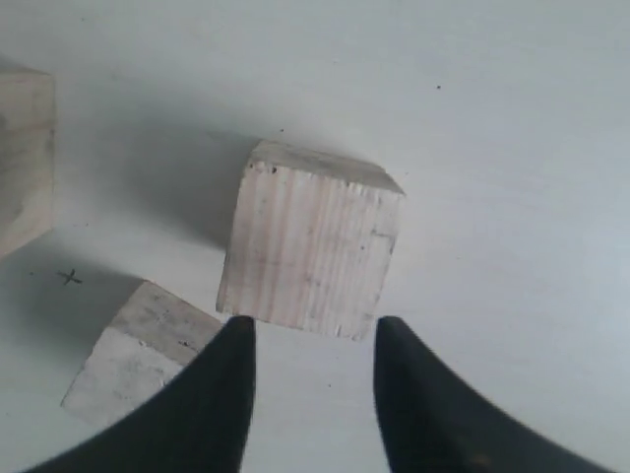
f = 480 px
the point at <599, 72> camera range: 178 mm
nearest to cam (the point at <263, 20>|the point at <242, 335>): the point at <242, 335>
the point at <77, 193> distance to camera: 192 mm
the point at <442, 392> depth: 83 mm
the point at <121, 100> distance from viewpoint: 182 mm
